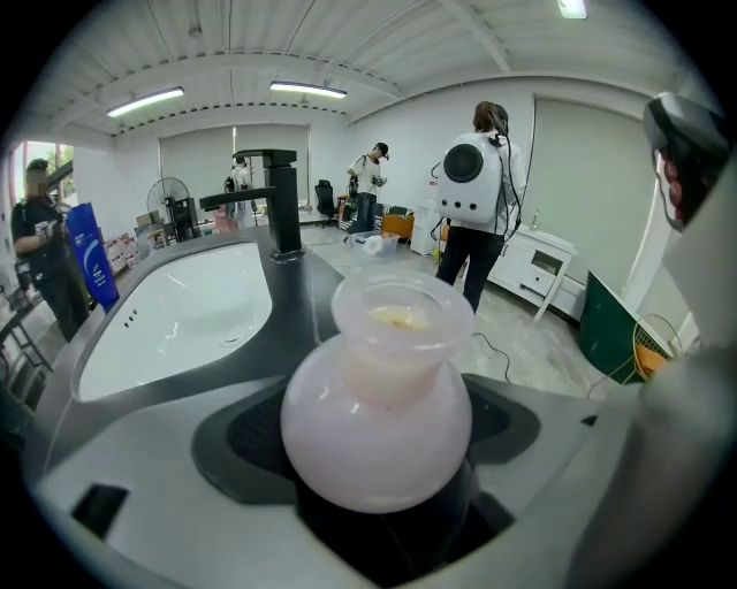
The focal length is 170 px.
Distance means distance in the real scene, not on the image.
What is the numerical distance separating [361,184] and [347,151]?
275.1 centimetres

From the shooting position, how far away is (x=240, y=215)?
2.664m

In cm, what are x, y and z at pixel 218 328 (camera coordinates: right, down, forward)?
(-35.4, 8.3, 31.6)

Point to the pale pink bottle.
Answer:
[379, 404]

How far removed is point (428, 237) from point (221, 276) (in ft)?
9.042

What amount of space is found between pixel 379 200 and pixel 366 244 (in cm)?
193.0

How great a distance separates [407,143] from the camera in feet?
8.541

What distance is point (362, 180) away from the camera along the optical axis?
7.295 feet

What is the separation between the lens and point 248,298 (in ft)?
1.235

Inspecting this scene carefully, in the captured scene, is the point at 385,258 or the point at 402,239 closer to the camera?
the point at 385,258

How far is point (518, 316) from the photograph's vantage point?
1464 mm

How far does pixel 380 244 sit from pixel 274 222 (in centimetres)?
227.9

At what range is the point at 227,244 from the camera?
407mm

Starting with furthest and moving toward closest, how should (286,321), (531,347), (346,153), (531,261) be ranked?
(346,153), (531,261), (531,347), (286,321)

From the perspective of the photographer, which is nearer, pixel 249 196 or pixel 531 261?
pixel 249 196

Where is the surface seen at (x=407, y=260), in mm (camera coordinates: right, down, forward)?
(509, -476, 2523)

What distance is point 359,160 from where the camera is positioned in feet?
6.742

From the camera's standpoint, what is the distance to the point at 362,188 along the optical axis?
2.288 metres
